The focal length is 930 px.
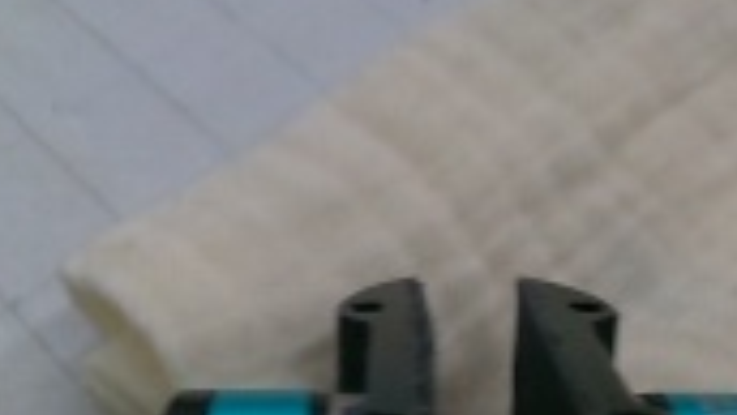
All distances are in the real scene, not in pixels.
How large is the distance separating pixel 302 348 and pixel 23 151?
0.214 feet

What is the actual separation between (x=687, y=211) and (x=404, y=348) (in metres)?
0.053

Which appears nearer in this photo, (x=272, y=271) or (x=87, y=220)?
(x=272, y=271)

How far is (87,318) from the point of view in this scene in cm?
12.0

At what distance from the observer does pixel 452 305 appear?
107 millimetres

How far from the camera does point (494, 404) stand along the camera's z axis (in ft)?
0.328

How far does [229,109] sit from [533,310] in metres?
0.073

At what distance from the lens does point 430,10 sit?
166 mm

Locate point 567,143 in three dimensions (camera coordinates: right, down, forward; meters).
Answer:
(0.027, -0.008, 0.126)

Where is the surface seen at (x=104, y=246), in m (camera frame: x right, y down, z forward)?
(-0.031, 0.005, 0.109)

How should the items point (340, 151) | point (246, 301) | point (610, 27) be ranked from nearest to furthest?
point (246, 301) < point (340, 151) < point (610, 27)

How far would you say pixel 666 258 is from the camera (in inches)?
4.49

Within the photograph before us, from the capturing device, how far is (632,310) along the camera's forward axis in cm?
10.9

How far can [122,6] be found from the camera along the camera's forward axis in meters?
0.163

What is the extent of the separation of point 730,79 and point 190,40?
0.280 ft

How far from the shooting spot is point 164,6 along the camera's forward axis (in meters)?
0.163

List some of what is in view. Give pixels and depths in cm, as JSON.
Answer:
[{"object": "cloth", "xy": [670, 126], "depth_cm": 13.0}]

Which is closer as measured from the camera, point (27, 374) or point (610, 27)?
point (27, 374)
